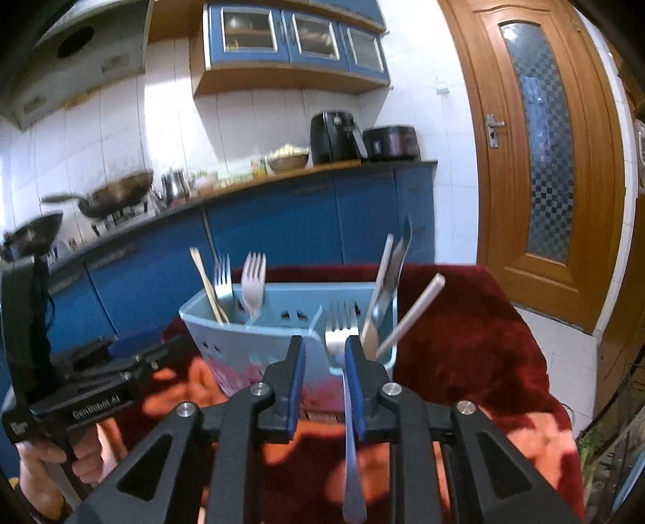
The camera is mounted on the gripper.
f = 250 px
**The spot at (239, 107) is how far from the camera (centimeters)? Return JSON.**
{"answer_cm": 97.8}

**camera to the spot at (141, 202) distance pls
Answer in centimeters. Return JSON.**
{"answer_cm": 67.6}

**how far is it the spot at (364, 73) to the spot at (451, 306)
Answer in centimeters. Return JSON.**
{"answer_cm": 137.6}

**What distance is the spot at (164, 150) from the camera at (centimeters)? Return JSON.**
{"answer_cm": 83.5}

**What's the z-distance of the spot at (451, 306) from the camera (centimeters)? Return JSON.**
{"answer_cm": 31.4}

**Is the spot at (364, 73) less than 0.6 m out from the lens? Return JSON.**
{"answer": false}

